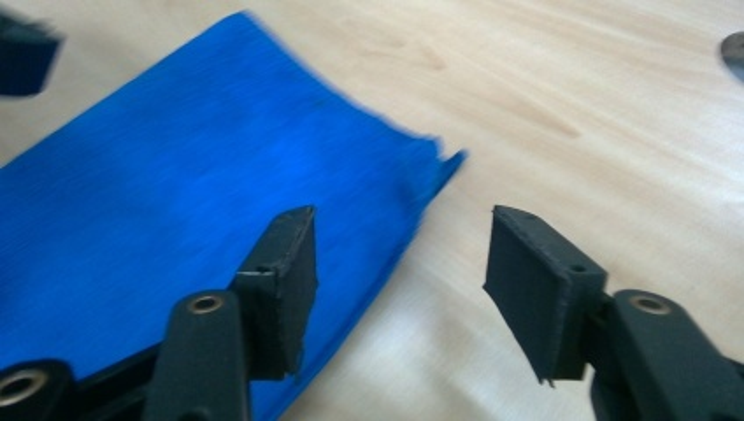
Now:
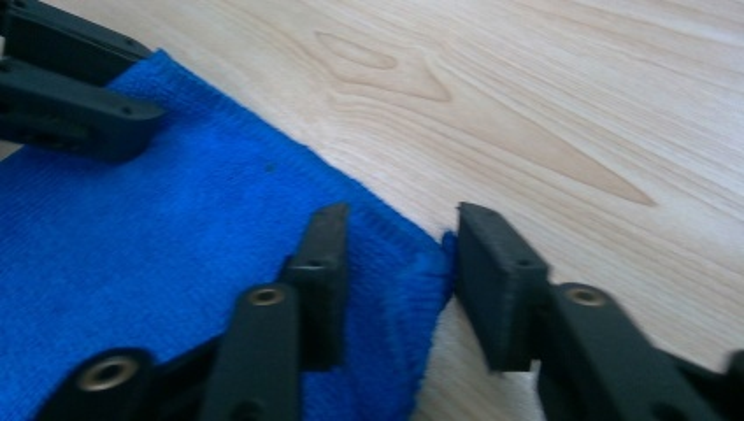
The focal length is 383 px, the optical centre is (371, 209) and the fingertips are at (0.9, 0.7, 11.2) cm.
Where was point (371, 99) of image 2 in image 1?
[387, 65]
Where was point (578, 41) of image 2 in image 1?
[532, 34]
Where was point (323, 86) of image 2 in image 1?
[354, 56]
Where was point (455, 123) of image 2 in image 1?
[448, 82]
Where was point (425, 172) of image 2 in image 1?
[428, 111]
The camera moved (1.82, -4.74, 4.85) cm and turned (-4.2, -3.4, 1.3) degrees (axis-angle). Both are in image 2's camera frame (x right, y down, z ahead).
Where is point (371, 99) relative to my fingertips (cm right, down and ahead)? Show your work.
In image 1: (387, 65)
Lens distortion: small
Without the rotation = (387, 65) rotated by (4.2, 3.4, -1.3) degrees = (407, 31)
Shift in y = 31 - 99 = -68 px
Pixels from centre = 31 - 209 = -178 px
Depth = (focal length * move down - pixels from centre * move ahead) / shift = (383 * (-4.74) - (-178) * 4.85) / (-68) = (-1815.42 - (-863.3)) / (-68) = -952.12 / (-68) = 14.0 cm
Right of the camera = (x - centre x) * depth / focal length = (371 - 371) * 14.0 / 383 = 0.0 cm
Down from the camera = (y - centre y) * depth / focal length = (99 - 209) * 14.0 / 383 = -4.0 cm
From the fingertips = (right, down, depth) - fingertips = (0.0, -4.0, 14.0) - (0.9, 0.7, 11.2) = (-0.9, -4.7, 2.8) cm
Would the fingertips close on that exact spot? no
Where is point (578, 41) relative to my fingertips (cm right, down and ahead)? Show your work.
In image 1: (532, 34)
Lens distortion: small
Without the rotation = (532, 34) rotated by (4.2, 3.4, -1.3) degrees = (562, -11)
Shift in y = -11 - 41 = -52 px
Pixels from centre = -11 - 209 = -220 px
Depth = (focal length * move down - pixels from centre * move ahead) / shift = (383 * (-4.74) - (-220) * 4.85) / (-52) = (-1815.42 - (-1067)) / (-52) = -748.42 / (-52) = 14.4 cm
Right of the camera = (x - centre x) * depth / focal length = (578 - 371) * 14.4 / 383 = 7.8 cm
Down from the camera = (y - centre y) * depth / focal length = (41 - 209) * 14.4 / 383 = -6.3 cm
From the fingertips = (right, down, depth) - fingertips = (7.8, -6.3, 14.4) - (0.9, 0.7, 11.2) = (6.9, -7.0, 3.2) cm
Would the fingertips close on that exact spot? no
